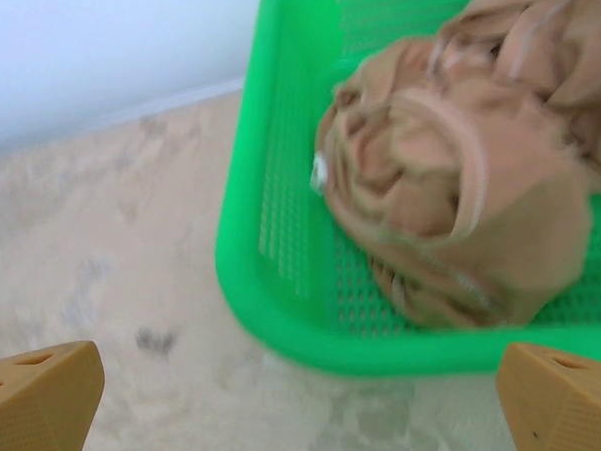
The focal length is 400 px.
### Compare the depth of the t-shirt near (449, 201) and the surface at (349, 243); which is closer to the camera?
Looks like the t-shirt near (449, 201).

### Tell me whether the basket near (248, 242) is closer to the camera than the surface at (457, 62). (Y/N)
Y

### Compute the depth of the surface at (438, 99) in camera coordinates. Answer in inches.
Looks like 9.0 in.

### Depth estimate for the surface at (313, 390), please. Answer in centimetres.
Approximately 23.1 cm.

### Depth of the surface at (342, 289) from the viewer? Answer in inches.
About 10.2 in from the camera.

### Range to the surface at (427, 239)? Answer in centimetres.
Looks like 22.3 cm.

